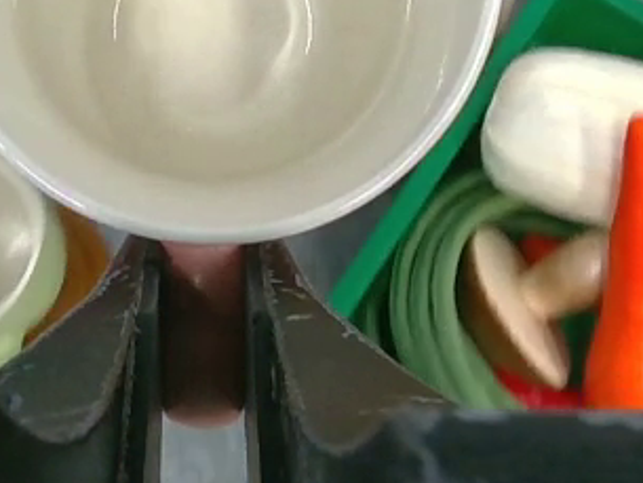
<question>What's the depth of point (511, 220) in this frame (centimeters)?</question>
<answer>about 41.9 centimeters</answer>
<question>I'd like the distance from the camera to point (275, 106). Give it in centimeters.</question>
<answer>about 15.7 centimeters</answer>
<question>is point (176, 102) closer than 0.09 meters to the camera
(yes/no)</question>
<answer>no</answer>
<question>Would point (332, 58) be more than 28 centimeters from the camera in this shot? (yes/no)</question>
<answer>no</answer>
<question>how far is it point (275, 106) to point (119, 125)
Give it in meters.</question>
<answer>about 0.030 meters</answer>
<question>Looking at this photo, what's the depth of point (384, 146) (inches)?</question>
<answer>about 5.1 inches</answer>
